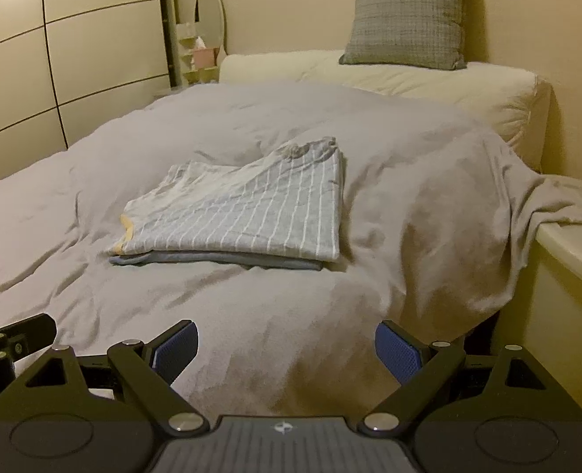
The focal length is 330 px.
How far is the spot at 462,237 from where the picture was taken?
The spot at 462,237 sits about 0.45m away.
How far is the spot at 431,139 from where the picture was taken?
The spot at 431,139 sits about 0.53m away.
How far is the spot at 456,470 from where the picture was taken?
The spot at 456,470 sits about 0.04m away.
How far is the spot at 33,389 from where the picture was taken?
The spot at 33,389 sits about 0.05m away.
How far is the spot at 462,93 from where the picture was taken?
The spot at 462,93 sits about 0.73m away.
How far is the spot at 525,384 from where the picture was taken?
The spot at 525,384 sits about 0.07m away.
